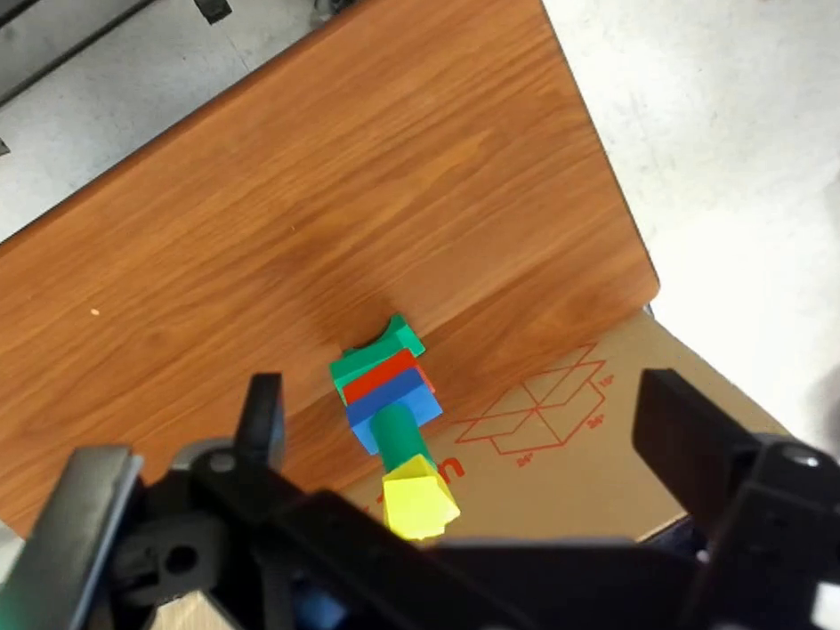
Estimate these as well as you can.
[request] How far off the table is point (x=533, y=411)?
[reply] 2.3 cm
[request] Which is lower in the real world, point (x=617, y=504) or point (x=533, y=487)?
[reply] point (x=533, y=487)
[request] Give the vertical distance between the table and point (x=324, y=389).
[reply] 0.0 cm
